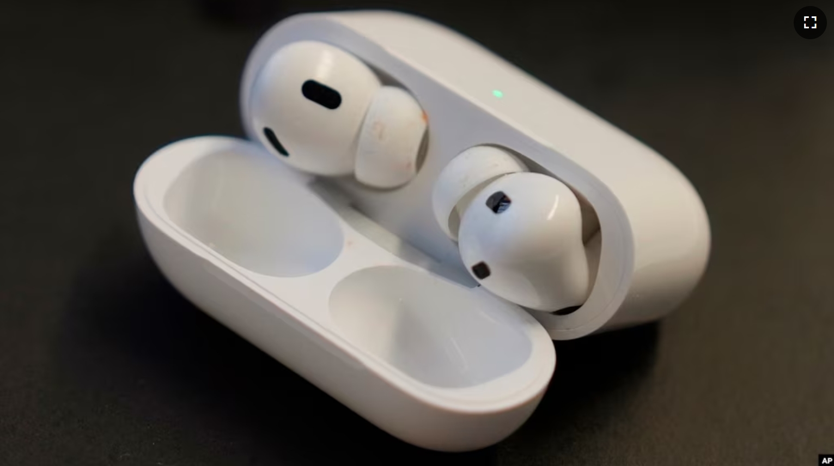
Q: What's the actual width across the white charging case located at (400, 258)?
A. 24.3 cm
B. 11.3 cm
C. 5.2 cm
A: C.
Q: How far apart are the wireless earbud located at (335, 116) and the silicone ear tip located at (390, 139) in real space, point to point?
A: 0.8 cm.
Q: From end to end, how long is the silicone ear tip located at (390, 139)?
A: 1.3 cm.
